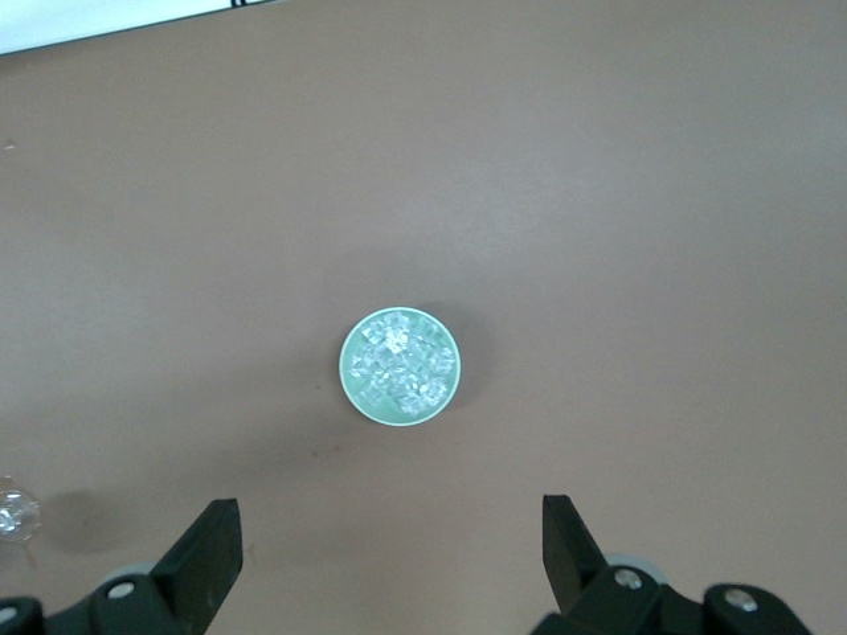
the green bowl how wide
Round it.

about 0.14 metres

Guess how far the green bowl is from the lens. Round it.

about 0.59 metres

